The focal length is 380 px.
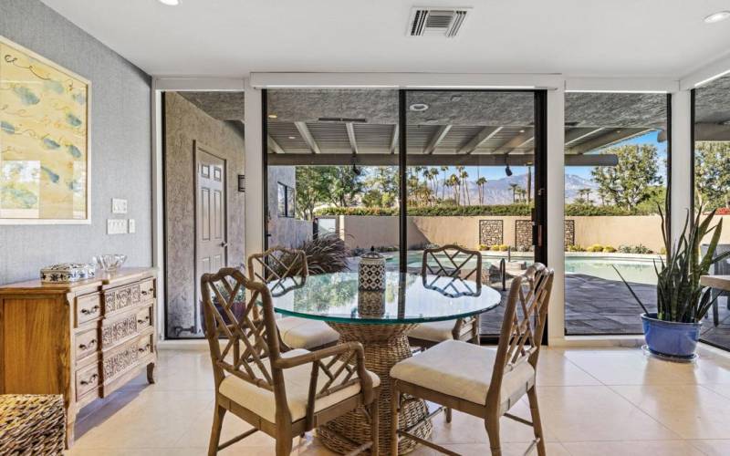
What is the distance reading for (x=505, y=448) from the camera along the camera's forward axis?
1962mm

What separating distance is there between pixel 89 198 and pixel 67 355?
116 cm

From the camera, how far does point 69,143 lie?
242 cm

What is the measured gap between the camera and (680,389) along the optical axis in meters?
2.64

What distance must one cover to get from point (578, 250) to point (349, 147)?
3113 mm

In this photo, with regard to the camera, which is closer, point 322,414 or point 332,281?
point 322,414

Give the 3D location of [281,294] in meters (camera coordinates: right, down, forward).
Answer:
(-0.47, 0.37, 2.12)

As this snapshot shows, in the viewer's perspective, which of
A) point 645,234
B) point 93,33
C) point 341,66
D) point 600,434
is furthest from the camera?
point 645,234

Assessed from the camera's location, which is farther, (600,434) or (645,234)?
(645,234)

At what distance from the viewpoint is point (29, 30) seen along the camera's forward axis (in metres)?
2.17

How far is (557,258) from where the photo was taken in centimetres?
354

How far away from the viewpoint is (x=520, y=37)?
9.04 ft

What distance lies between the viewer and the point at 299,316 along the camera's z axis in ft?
5.33

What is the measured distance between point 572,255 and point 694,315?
1164 millimetres

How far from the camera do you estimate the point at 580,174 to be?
4090 mm

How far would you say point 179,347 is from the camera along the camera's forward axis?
352 cm

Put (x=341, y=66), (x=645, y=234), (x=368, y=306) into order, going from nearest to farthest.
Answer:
(x=368, y=306), (x=341, y=66), (x=645, y=234)

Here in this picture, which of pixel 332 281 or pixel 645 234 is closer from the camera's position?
pixel 332 281

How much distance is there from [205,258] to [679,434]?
172 inches

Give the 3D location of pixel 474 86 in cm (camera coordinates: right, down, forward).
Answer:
(101, -130, 344)

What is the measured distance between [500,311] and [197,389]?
3050 millimetres

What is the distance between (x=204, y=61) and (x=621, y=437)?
3.93 metres

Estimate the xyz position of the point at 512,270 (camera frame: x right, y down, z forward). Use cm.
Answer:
(146, 42, 371)
